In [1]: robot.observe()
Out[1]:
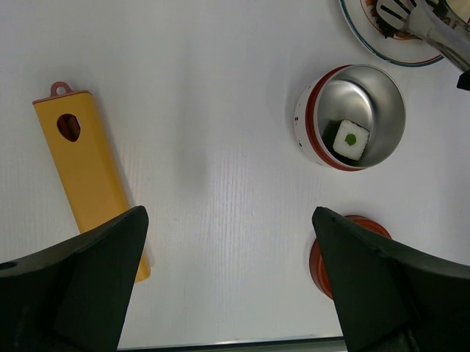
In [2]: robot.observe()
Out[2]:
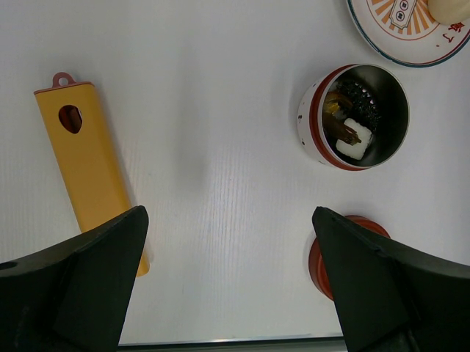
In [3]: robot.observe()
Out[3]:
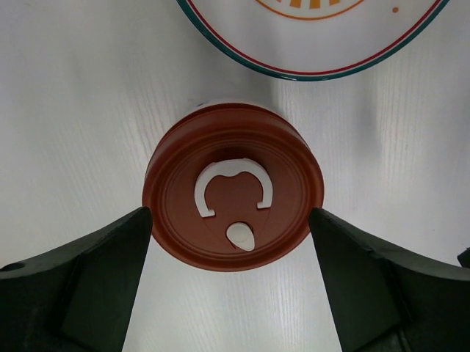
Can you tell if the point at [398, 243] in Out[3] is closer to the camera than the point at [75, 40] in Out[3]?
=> No.
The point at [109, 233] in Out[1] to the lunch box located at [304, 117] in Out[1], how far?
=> 248 mm.
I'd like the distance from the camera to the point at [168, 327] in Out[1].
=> 334 mm.
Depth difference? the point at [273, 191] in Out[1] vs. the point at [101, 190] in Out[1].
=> 64 mm.
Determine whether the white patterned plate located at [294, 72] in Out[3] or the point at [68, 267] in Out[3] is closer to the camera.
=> The point at [68, 267] in Out[3].
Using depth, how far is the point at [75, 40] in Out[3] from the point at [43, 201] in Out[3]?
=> 138 mm.
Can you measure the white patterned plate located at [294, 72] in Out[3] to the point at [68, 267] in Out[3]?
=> 172 mm.
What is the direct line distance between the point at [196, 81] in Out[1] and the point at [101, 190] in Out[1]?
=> 153 mm.
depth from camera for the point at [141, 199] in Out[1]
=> 314 mm.
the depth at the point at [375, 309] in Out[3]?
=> 84 mm.
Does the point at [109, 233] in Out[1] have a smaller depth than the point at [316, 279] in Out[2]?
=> Yes.
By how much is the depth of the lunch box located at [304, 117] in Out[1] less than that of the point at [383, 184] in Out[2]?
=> 70 mm.
